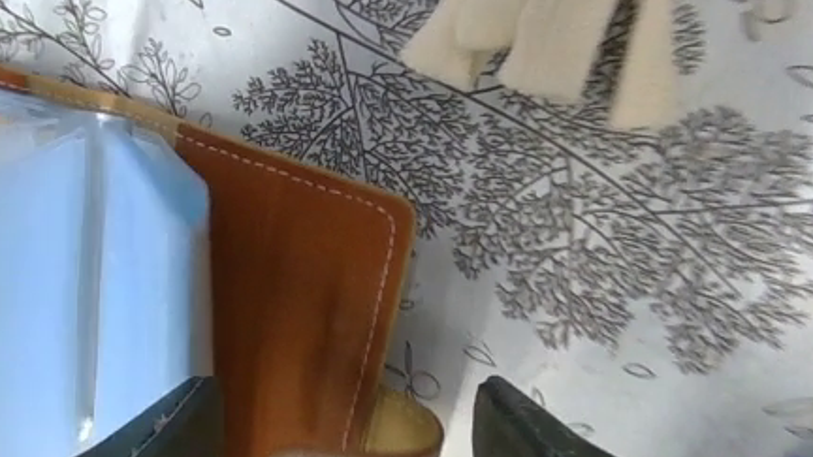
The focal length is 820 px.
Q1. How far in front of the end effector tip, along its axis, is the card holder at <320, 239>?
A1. Around 4 centimeters forward.

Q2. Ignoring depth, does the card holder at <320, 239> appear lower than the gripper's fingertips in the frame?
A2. No.

